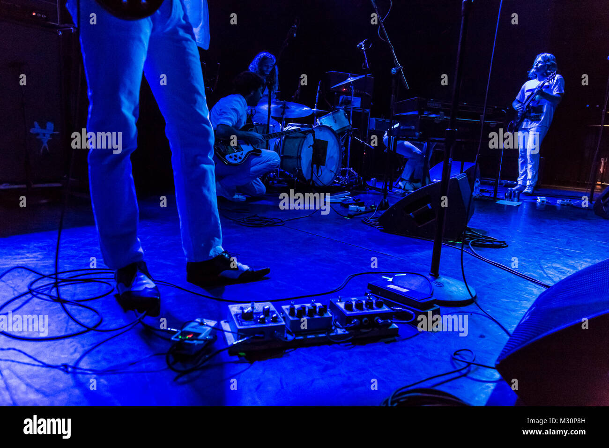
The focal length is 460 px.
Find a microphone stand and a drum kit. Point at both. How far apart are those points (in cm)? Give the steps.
Microphone stand: at (272, 77), depth ≈ 441.1 cm
Drum kit: at (308, 143), depth ≈ 430.6 cm
Gap in the image plane ≈ 74.6 cm
Depth gap = 441.1 − 430.6 = 10.5 cm
Distance = √(gap in the image plane² + depth gap²) = √(74.6² + 10.5²) = 75.3 cm
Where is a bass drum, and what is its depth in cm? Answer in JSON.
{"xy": [306, 155], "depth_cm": 435.0}
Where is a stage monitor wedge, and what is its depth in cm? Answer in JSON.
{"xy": [426, 211], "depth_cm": 270.7}
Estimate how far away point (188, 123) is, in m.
1.83
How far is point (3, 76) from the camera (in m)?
2.87
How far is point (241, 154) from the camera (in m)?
3.48
